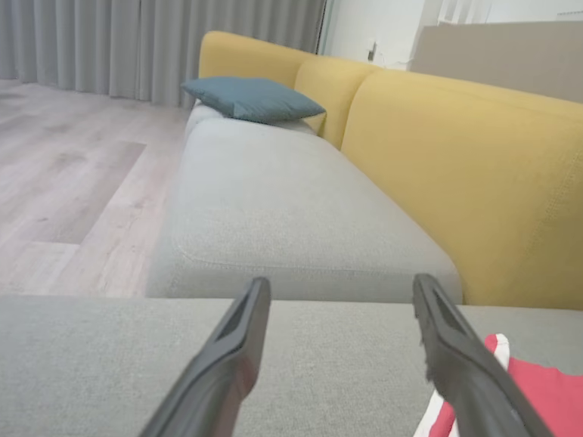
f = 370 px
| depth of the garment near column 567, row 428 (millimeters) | 251 |
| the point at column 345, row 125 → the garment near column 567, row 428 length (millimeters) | 1448 |
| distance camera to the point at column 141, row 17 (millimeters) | 3177 |
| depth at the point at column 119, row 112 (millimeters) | 2867 |
